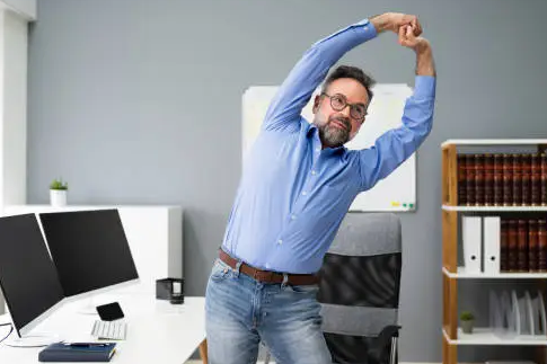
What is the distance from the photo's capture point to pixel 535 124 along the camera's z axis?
408 centimetres

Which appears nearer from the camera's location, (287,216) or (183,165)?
(287,216)

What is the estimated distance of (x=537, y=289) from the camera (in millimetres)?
4035

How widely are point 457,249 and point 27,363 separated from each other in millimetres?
2659

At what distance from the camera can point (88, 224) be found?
2.81 metres

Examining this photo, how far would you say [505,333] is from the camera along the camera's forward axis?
12.4 feet

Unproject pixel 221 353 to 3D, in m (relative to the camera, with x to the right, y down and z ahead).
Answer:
(-0.15, 0.49, 1.90)

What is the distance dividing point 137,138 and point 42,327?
6.39 feet

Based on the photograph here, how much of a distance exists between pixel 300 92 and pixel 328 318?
45.5 inches

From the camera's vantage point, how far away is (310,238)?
1929 millimetres

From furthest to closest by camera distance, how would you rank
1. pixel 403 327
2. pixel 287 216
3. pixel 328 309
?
pixel 403 327 → pixel 328 309 → pixel 287 216

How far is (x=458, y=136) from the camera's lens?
410 cm

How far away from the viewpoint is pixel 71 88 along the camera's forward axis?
14.2 feet

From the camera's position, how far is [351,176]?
1994 millimetres

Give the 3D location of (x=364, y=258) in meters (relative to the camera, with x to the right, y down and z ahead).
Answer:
(0.38, 0.32, 2.72)

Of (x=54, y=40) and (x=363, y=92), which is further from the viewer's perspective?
(x=54, y=40)

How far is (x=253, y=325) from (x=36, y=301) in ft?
2.77

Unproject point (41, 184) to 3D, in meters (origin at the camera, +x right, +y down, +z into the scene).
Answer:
(-1.51, 0.01, 4.32)

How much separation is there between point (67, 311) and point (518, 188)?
97.7 inches

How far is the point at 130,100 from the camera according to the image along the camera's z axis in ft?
14.1

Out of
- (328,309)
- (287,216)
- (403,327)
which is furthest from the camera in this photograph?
(403,327)

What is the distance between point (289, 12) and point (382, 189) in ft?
4.19

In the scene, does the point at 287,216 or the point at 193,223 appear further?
the point at 193,223
